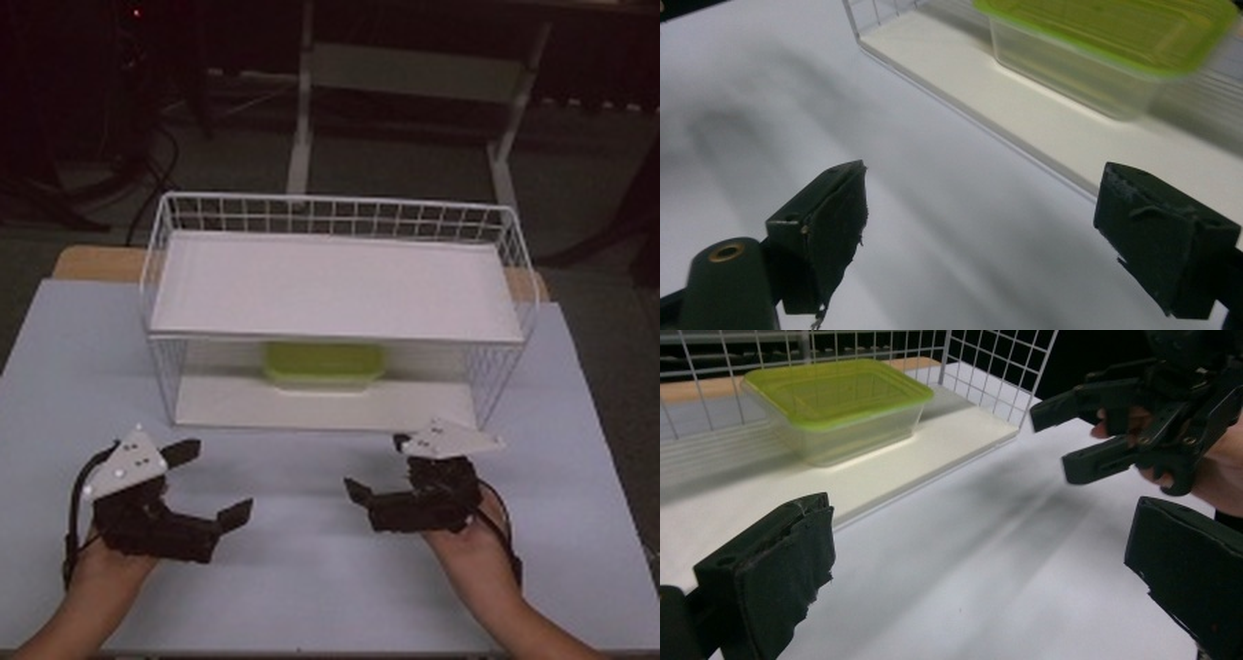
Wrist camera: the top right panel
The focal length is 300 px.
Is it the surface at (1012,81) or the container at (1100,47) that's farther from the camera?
the surface at (1012,81)

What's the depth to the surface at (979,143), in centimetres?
about 22.3 cm

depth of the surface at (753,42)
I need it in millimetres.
about 330 mm

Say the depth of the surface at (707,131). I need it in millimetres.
about 249 mm

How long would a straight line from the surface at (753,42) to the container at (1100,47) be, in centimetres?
about 35.0 cm

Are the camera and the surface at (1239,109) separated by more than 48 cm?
no

